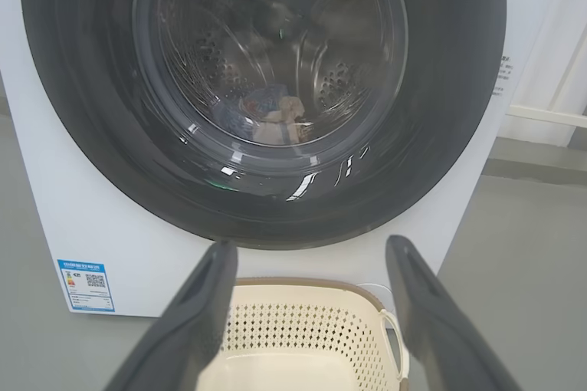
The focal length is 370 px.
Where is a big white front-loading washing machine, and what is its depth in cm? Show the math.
Pixel: (333, 96)
Endpoints: (12, 115), (503, 115)
Size in pixels = 503 - 12 = 491 px
Actual size ≈ 56.7 cm
Distance from the camera = focal length * actual size / size in pixels = 370 * 56.7 / 491 = 42.7 cm
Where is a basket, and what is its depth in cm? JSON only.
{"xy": [303, 382], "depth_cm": 56.2}
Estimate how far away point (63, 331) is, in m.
0.569
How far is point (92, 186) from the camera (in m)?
0.461
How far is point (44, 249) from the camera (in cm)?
70.0
